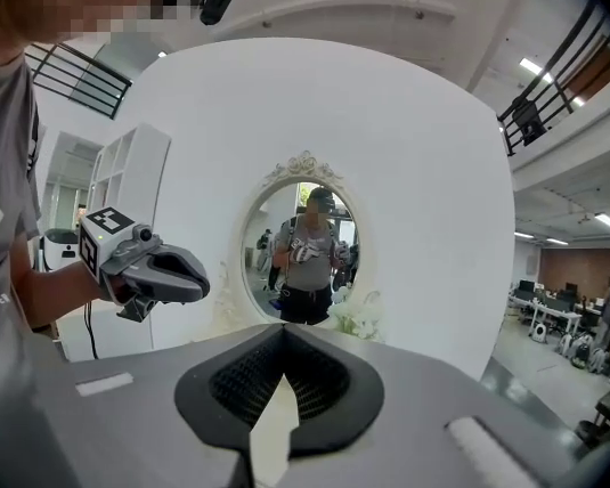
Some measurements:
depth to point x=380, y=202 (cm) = 57
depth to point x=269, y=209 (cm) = 66
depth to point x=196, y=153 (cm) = 76
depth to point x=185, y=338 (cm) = 76
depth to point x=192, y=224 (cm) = 74
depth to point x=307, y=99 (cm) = 63
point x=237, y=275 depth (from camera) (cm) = 67
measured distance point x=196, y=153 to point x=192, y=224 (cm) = 40
